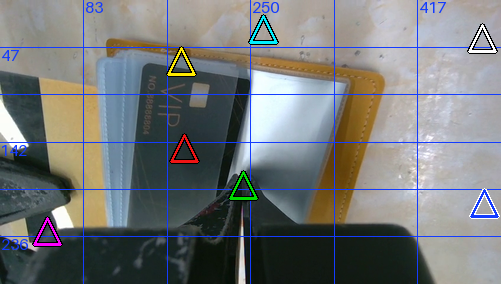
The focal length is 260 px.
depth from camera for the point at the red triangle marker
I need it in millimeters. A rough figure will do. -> About 143 mm
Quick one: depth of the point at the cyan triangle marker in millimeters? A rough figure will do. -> About 128 mm
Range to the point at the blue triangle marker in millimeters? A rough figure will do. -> About 112 mm
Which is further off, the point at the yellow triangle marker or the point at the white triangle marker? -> The point at the yellow triangle marker
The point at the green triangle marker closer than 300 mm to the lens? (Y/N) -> Y
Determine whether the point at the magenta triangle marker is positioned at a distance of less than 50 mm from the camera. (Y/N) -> N
